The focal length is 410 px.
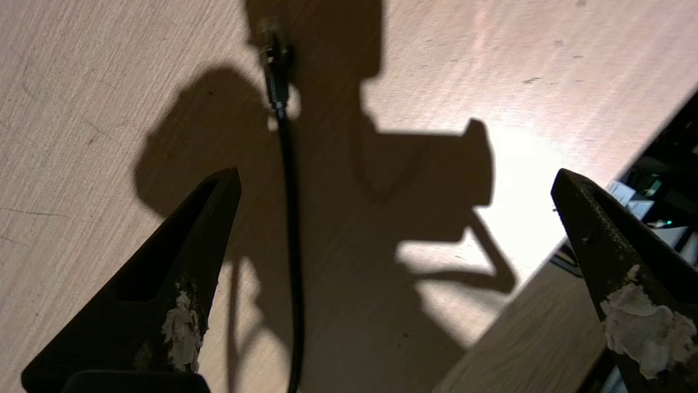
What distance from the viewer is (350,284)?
23.1cm

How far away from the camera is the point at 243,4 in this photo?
0.211 metres

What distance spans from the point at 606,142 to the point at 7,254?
357mm

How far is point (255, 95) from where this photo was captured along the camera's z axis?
0.219m

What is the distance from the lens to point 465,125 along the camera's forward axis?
0.202 meters

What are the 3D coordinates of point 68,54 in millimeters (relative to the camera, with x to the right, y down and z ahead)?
(-157, -80, 235)

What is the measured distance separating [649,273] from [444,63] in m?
0.146

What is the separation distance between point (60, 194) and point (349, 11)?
203 millimetres

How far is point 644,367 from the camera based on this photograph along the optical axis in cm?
7.8

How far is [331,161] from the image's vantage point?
0.217 metres

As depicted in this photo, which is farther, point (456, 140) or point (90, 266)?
point (90, 266)

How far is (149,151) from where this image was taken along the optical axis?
23.7 cm

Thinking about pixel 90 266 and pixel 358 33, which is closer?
pixel 358 33

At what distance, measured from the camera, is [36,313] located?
0.276 metres

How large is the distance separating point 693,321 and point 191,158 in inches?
8.83

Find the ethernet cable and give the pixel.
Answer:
(289, 217)

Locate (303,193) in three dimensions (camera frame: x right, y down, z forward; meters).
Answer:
(-0.025, -0.001, 0.224)
